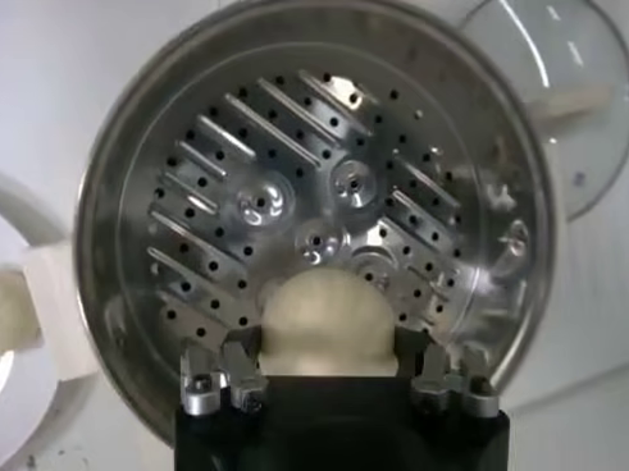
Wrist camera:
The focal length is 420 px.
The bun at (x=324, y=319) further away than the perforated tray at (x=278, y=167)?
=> Nope.
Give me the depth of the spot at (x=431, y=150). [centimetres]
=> Approximately 31.1 centimetres.
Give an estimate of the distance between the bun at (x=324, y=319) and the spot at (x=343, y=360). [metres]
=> Somewhere around 0.024 metres.
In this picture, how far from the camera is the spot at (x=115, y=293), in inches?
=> Estimated at 9.7 inches.
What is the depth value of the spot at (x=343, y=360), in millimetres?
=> Estimated at 222 millimetres.
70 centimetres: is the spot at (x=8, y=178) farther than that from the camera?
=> Nope.
